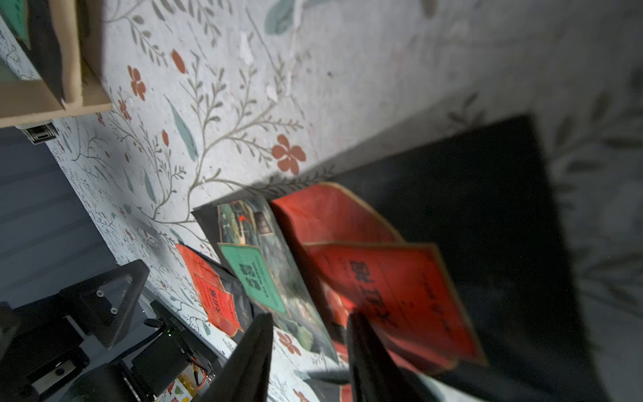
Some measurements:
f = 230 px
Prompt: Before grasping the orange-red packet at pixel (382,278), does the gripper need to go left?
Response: No.

